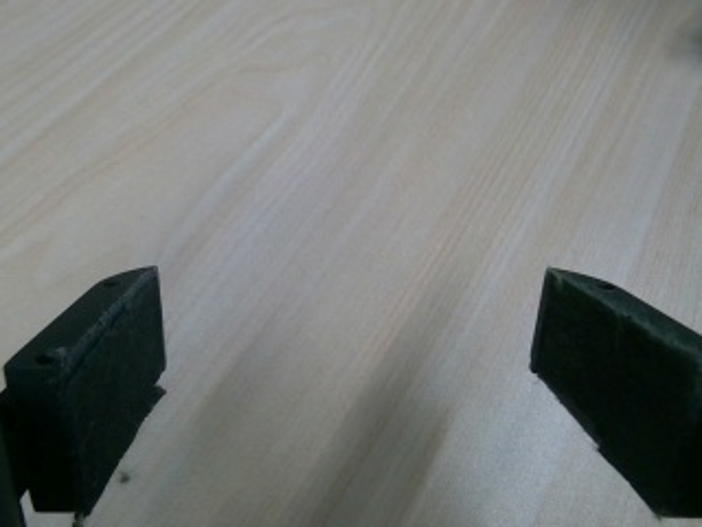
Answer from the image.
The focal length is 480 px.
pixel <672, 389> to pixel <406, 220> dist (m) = 0.090
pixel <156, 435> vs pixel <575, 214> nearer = pixel <156, 435>
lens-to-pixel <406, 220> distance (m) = 0.151
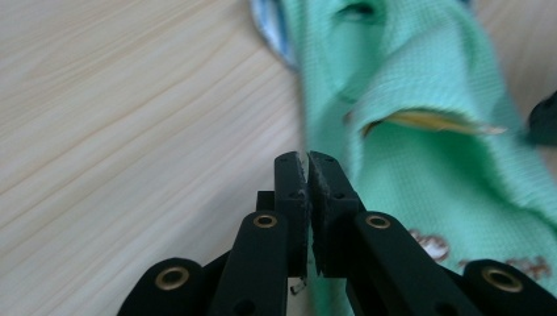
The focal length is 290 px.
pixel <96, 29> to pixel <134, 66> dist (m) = 0.037
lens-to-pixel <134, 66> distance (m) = 0.154
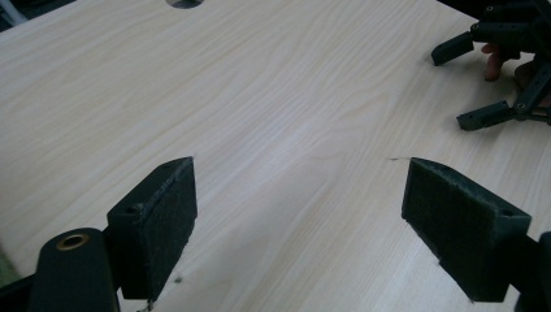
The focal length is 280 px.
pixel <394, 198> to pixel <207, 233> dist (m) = 0.157
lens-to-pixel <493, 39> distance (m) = 0.291
